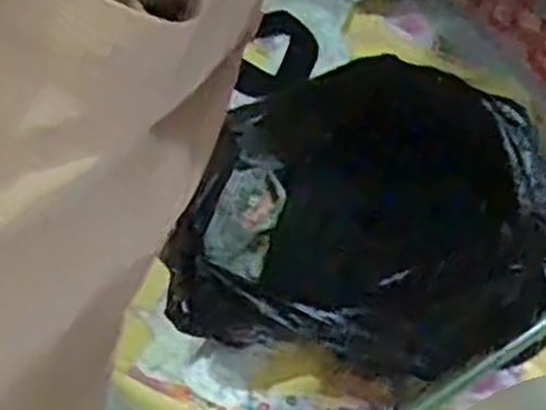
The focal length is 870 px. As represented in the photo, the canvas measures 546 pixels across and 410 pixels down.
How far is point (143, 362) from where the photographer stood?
2.892 ft

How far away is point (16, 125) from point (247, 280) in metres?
0.51

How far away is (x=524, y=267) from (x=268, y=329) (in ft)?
0.80

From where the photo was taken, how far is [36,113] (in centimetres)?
33.3

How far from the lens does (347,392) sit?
877mm

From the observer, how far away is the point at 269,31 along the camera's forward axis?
1138mm

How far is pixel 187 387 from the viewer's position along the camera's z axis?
0.86m

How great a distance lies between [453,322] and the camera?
85.7 centimetres

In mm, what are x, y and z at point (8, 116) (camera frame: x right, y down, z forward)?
(-100, -33, 332)

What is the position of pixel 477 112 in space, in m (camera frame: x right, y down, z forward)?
(0.181, -0.082, 0.764)

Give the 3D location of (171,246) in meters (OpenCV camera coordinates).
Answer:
(-0.085, 0.034, 0.731)

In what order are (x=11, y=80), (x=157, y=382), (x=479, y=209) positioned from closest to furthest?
1. (x=11, y=80)
2. (x=479, y=209)
3. (x=157, y=382)

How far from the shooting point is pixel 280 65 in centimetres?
116.1

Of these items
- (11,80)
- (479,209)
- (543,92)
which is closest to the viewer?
(11,80)

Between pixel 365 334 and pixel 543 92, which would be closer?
pixel 365 334

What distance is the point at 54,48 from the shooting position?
32.3 centimetres

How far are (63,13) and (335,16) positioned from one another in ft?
3.23

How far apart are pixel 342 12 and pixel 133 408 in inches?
25.75

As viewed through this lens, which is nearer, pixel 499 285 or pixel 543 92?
pixel 499 285

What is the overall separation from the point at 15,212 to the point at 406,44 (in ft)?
3.24

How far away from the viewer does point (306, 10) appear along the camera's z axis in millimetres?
1282

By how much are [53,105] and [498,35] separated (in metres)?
0.95
